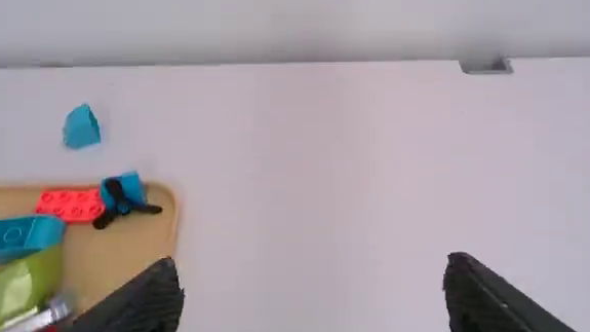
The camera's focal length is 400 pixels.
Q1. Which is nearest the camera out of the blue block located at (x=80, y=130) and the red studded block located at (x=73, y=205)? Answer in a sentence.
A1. Depth-wise, of the blue block located at (x=80, y=130) and the red studded block located at (x=73, y=205), the nearer is the red studded block.

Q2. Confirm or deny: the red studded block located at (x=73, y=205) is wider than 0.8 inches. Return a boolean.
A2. True

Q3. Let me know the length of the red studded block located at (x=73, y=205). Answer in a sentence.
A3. The physical length of the red studded block located at (x=73, y=205) comes to roughly 2.4 inches.

